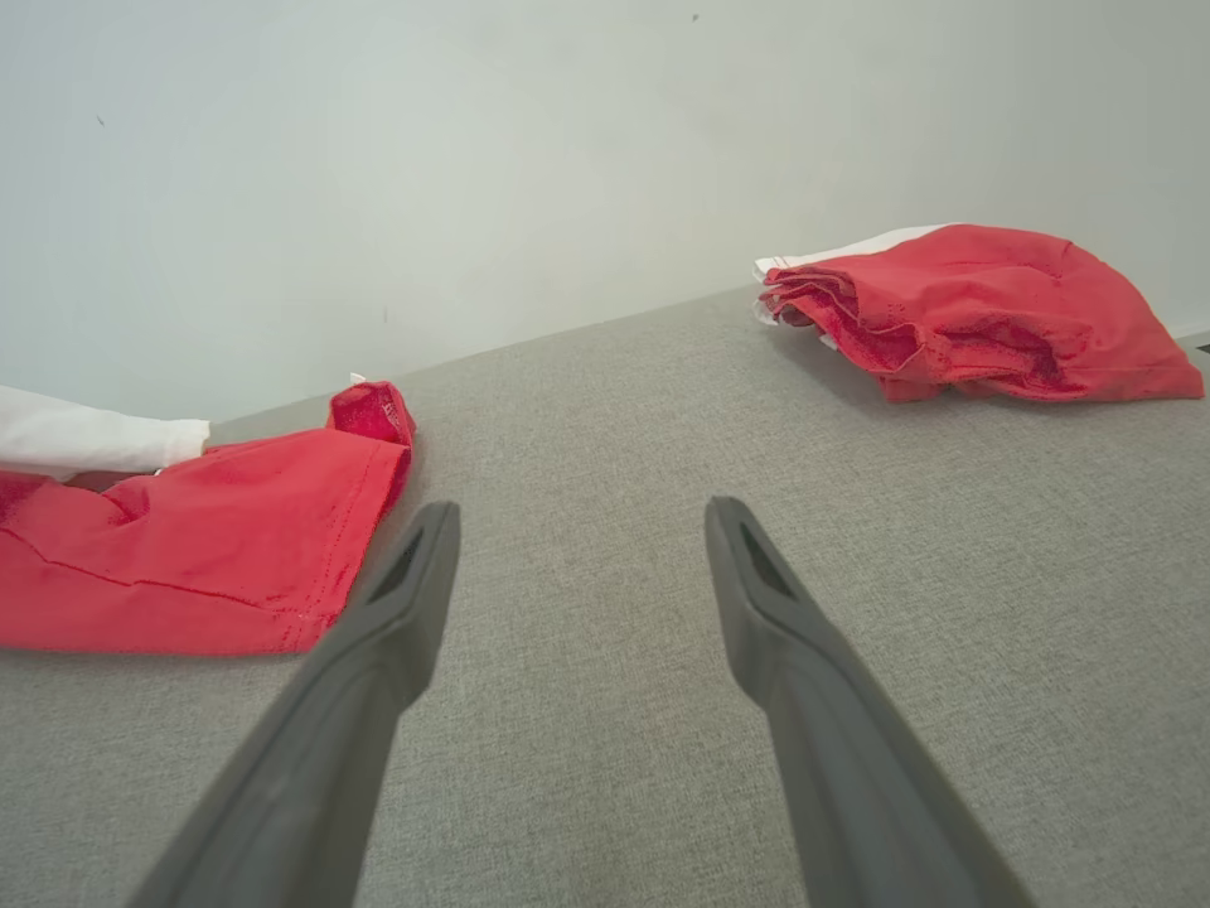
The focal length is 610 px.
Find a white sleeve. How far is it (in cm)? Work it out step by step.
Pixel: (18, 430)
Endpoints: (69, 476), (82, 406)
Size in pixels = √((82 - 69)² + (476 - 406)²) = 71 px
Actual size ≈ 3.6 cm
Distance from the camera = focal length × actual size / size in pixels = 610 × 3.6 / 71 = 30.9 cm
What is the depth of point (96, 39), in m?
0.500
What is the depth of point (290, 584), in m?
0.229
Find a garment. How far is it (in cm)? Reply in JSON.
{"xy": [987, 310], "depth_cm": 25.7}
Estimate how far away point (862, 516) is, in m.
0.234
